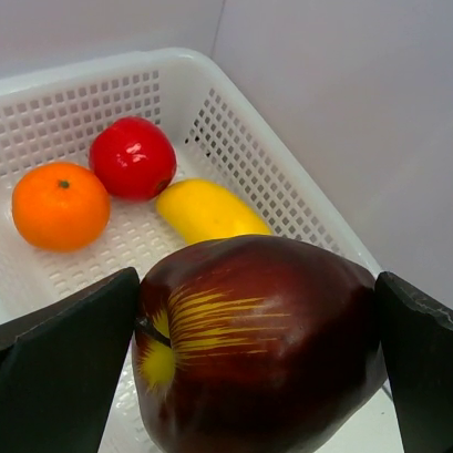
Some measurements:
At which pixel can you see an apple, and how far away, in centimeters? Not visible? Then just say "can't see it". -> x=263, y=328, 11.0cm
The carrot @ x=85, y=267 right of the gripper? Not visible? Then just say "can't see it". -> can't see it
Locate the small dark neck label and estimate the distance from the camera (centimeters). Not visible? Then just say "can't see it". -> can't see it
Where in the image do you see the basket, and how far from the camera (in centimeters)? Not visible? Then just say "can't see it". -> x=251, y=173, 43.1cm
